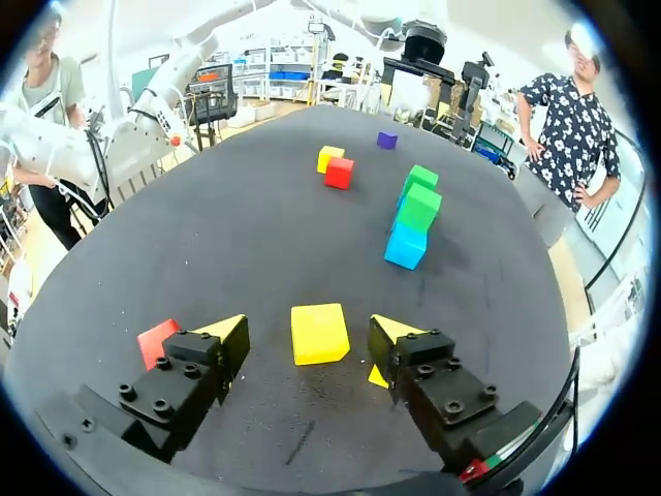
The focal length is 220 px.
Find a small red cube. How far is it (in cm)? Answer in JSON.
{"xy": [341, 167], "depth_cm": 25.2}
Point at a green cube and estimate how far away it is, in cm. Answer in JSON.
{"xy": [420, 206], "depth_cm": 16.4}
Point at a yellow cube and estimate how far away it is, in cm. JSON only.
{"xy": [320, 338], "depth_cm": 11.1}
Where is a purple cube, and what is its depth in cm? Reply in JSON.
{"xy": [386, 140], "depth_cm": 38.7}
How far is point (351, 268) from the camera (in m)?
0.18
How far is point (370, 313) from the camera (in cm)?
15.5
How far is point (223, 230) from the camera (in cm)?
20.1
